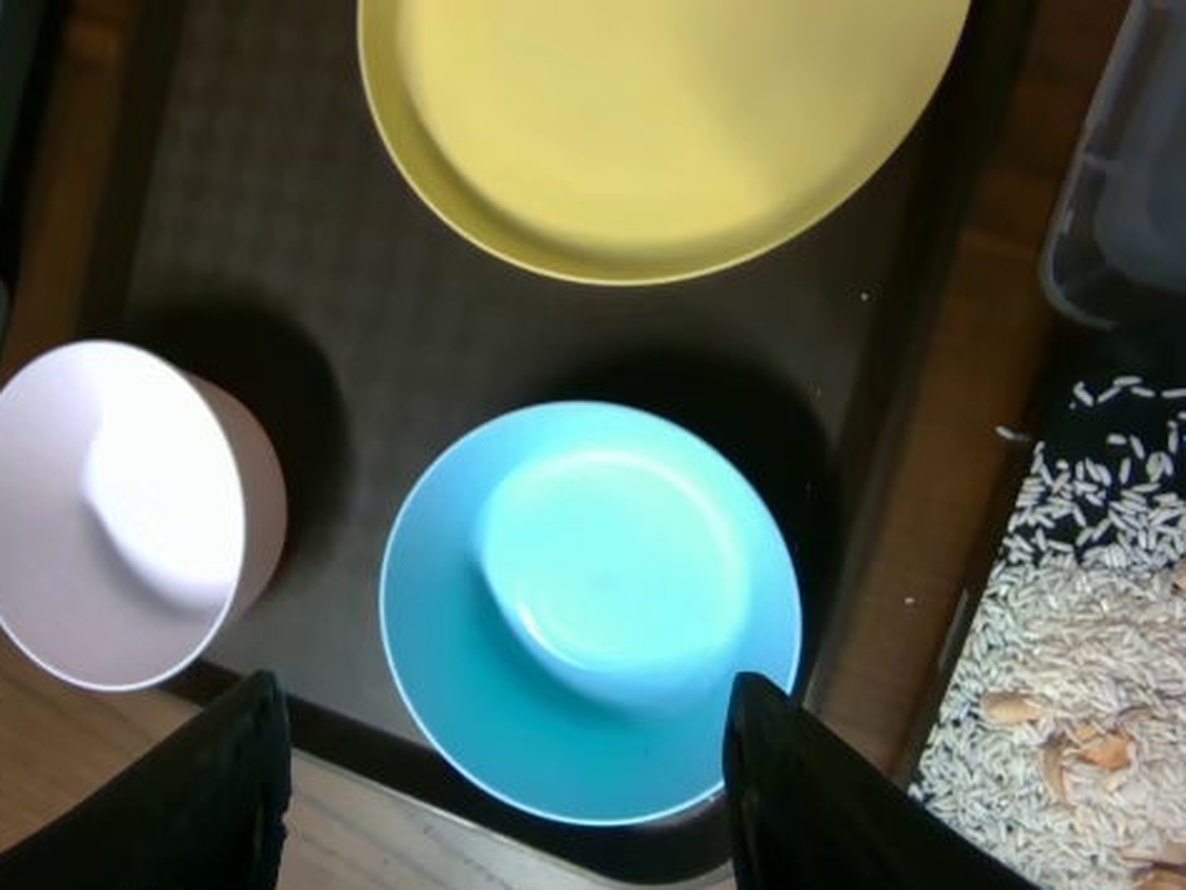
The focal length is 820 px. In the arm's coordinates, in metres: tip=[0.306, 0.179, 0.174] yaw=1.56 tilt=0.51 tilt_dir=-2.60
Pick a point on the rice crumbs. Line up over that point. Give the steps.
Rice crumbs: pixel (1119, 602)
Spot straight below the gripper: (652, 558)
Offset right in the image ≈ 0.129 m
Offset up in the image ≈ -0.008 m
Image right, in the arm's axes = (cos(yaw), sin(yaw)) = (cos(1.56), sin(1.56)) = (0.011, 1.000)
Image up, in the arm's axes = (-sin(yaw), cos(yaw)) = (-1.000, 0.011)
Move = offset right × image right + offset up × image up = 0.129 × (0.011, 1.000) + (-0.008) × (-1.000, 0.011) = (0.009, 0.129) m
Goal = tip + move = (0.306, 0.179) + (0.009, 0.129) = (0.315, 0.308) m
Distance to move = √(0.009² + 0.129²) = 0.129 m
Lined up to begin with (within 0.02 m)? 0.129 ≥ 0.02, so no
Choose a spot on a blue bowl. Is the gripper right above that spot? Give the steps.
Blue bowl: pixel (590, 602)
Spot straight below the gripper: (652, 558)
Offset right in the image ≈ -0.021 m
Offset up in the image ≈ -0.015 m
Image right, in the arm's axes = (cos(yaw), sin(yaw)) = (cos(1.56), sin(1.56)) = (0.011, 1.000)
Image up, in the arm's axes = (-sin(yaw), cos(yaw)) = (-1.000, 0.011)
Move = offset right × image right + offset up × image up = -0.021 × (0.011, 1.000) + (-0.015) × (-1.000, 0.011) = (0.015, -0.021) m
Goal = tip + move = (0.306, 0.179) + (0.015, -0.021) = (0.321, 0.158) m
Distance to move = √(0.015² + (-0.021)²) = 0.026 m
Lined up (within 0.02 m)? 0.026 ≥ 0.02, so no
